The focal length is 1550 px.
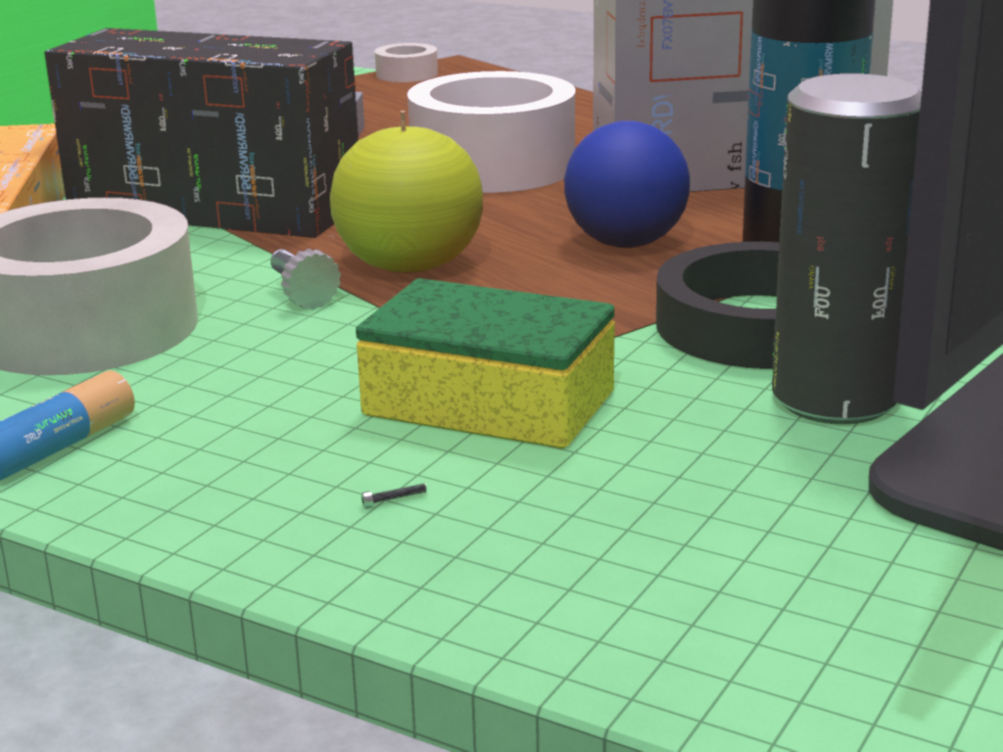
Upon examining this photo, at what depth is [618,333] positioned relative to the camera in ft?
2.37

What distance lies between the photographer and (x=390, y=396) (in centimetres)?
63.8

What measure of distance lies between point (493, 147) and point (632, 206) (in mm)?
148

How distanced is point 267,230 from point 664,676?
1.500ft

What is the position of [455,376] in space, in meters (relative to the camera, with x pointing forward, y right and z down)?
(0.622, -0.018, 0.000)

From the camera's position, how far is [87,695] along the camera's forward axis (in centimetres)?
199.1

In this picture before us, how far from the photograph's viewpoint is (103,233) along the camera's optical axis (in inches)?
30.08

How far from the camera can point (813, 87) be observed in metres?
0.60

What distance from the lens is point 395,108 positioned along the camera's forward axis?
110.4 cm

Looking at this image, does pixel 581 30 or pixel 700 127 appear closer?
pixel 700 127

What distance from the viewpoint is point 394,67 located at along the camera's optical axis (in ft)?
3.84

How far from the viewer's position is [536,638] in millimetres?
498

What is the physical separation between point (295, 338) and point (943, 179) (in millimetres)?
433

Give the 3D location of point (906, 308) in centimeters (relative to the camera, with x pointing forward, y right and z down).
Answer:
(35.9, 9.4, -1.6)

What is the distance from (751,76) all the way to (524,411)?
26.2 cm

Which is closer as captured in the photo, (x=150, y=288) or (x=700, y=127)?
(x=150, y=288)

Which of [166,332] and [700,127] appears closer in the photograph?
[166,332]
